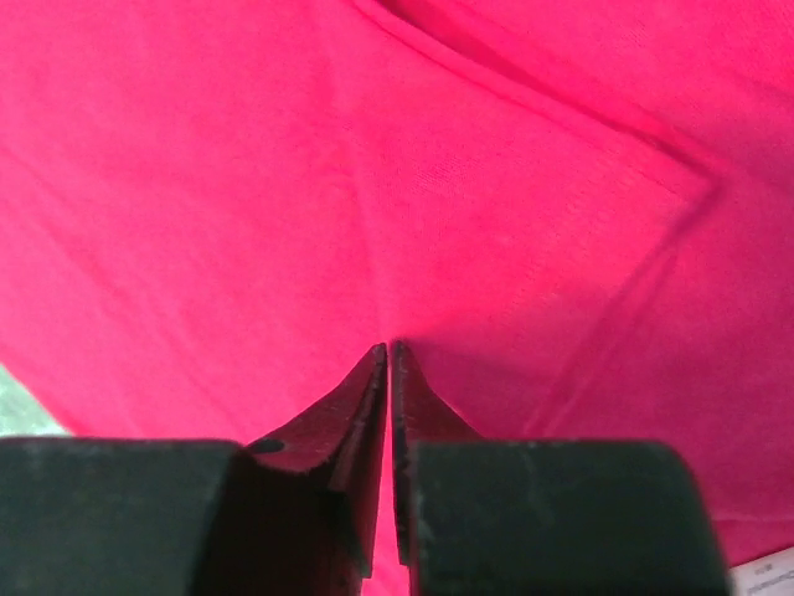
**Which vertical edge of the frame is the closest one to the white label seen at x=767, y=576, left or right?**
Right.

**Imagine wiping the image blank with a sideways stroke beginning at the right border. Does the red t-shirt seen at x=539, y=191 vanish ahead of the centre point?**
Yes.

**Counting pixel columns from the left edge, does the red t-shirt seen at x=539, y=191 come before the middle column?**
No.

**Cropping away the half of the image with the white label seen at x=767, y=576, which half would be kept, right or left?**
Left.

